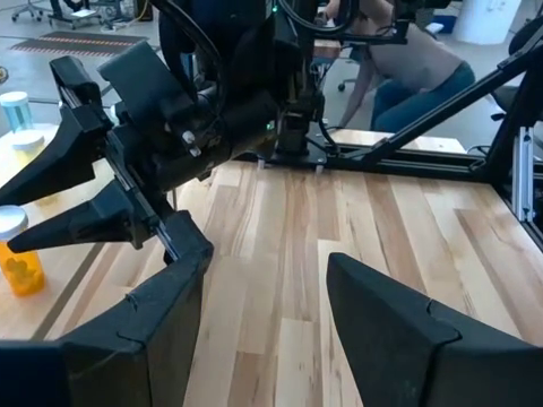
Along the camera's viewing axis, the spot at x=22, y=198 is 0.235m out.
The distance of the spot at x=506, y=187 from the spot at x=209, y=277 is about 0.531m.
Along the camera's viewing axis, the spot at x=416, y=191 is 0.648m out.
